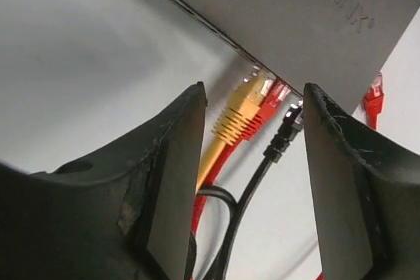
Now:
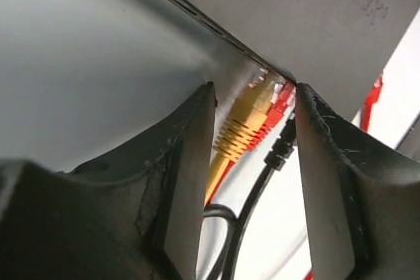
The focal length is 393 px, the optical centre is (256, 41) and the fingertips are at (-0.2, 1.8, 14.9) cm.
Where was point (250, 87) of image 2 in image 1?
[244, 81]
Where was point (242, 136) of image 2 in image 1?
[236, 122]
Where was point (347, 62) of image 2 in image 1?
[333, 64]
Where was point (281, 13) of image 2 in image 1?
[263, 15]
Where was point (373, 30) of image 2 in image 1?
[360, 38]
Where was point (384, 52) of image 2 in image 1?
[375, 59]
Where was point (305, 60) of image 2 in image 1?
[293, 61]
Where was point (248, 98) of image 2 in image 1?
[242, 90]
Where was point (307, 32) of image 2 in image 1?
[289, 33]
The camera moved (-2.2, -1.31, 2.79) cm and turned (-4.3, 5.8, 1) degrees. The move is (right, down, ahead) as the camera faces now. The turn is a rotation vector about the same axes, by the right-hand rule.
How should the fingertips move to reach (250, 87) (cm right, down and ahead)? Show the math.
In image 1: (244, 81)
Lens distortion: small
With the camera's turn undone = (244, 81) rotated by (4.3, -5.8, -1) degrees = (205, 52)
Shift in x = 205 - 250 = -45 px
Pixels from centre = 205 - 256 = -51 px
Depth = (focal length × move right - pixels from centre × move ahead) / shift = (393 × (-2.2) - (-51) × 2.79) / (-45) = (-864.6 - (-142.29)) / (-45) = -722.31 / (-45) = 16.1 cm
Right of the camera = (x - centre x) × depth / focal length = (250 - 256) × 16.1 / 393 = -0.2 cm
Down from the camera = (y - centre y) × depth / focal length = (87 - 41) × 16.1 / 393 = 1.9 cm
Offset = (right, down, depth) - fingertips = (-0.2, 1.9, 16.1) - (-0.2, 1.8, 14.9) = (0.0, 0.1, 1.2) cm
Is that point where the fingertips would close? maybe
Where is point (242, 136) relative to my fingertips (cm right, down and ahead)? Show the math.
In image 1: (236, 122)
Lens distortion: small
With the camera's turn undone = (236, 122) rotated by (4.3, -5.8, -1) degrees = (197, 93)
Shift in x = 197 - 242 = -45 px
Pixels from centre = 197 - 256 = -59 px
Depth = (focal length × move right - pixels from centre × move ahead) / shift = (393 × (-2.2) - (-59) × 2.79) / (-45) = (-864.6 - (-164.61)) / (-45) = -699.99 / (-45) = 15.6 cm
Right of the camera = (x - centre x) × depth / focal length = (242 - 256) × 15.6 / 393 = -0.6 cm
Down from the camera = (y - centre y) × depth / focal length = (136 - 41) × 15.6 / 393 = 3.8 cm
Offset = (right, down, depth) - fingertips = (-0.6, 3.8, 15.6) - (-0.2, 1.8, 14.9) = (-0.4, 2.0, 0.7) cm
Is that point where the fingertips would close? no
